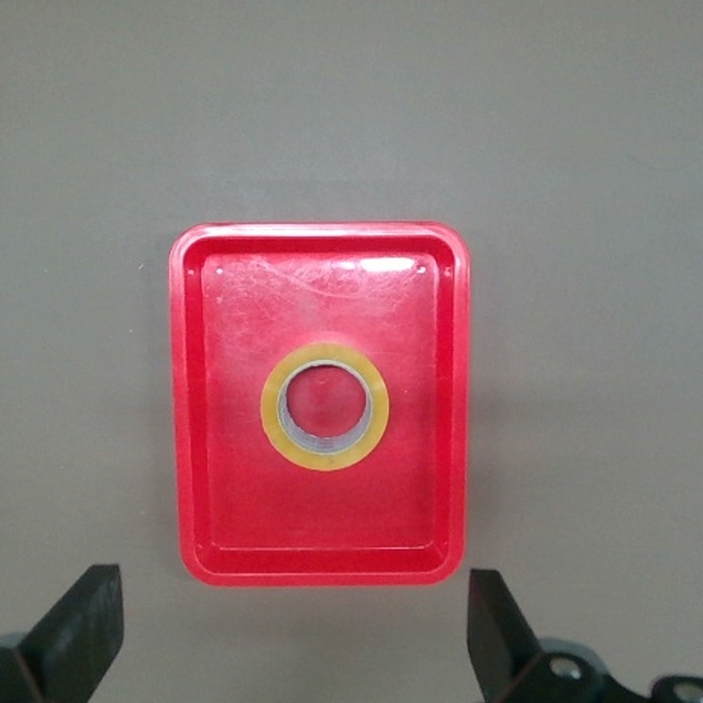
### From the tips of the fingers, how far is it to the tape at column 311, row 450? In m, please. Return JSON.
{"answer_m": 0.357}

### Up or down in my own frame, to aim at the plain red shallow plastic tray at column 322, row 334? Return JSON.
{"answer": "up"}

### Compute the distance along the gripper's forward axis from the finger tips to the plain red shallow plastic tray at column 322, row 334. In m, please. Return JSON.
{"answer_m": 0.398}

